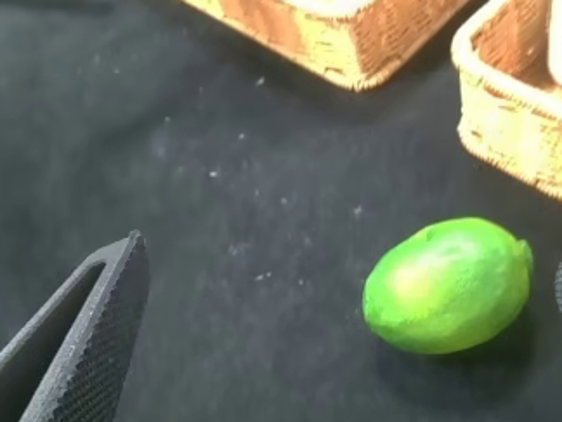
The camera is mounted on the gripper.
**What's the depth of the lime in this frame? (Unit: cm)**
About 26 centimeters.

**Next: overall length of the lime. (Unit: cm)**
About 9 centimeters.

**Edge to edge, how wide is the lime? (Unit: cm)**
About 6 centimeters.

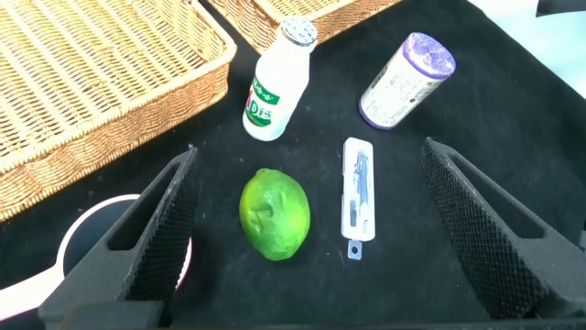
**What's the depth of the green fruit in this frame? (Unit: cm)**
About 25 centimeters.

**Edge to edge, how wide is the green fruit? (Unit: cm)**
About 7 centimeters.

